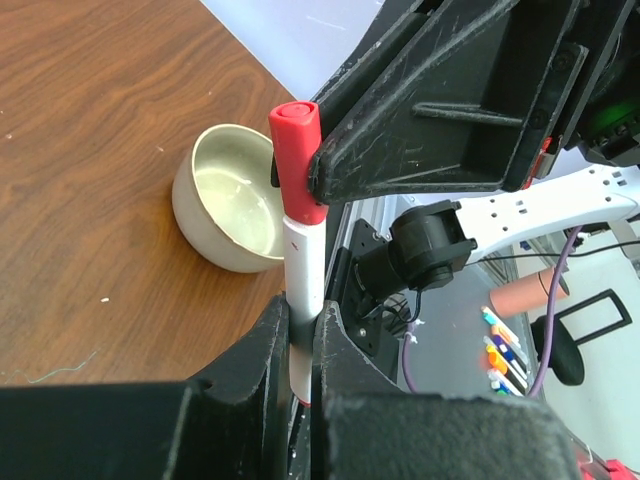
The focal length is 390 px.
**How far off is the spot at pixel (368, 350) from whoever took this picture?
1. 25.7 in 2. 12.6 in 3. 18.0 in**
3

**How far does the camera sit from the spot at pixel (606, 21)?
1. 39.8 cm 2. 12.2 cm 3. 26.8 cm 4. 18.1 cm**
2

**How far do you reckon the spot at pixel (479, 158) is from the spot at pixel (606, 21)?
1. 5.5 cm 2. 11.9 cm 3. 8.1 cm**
1

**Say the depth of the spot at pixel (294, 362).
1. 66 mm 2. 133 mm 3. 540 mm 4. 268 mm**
2

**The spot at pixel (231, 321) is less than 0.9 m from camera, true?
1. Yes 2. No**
1

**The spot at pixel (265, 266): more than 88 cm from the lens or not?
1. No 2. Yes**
1

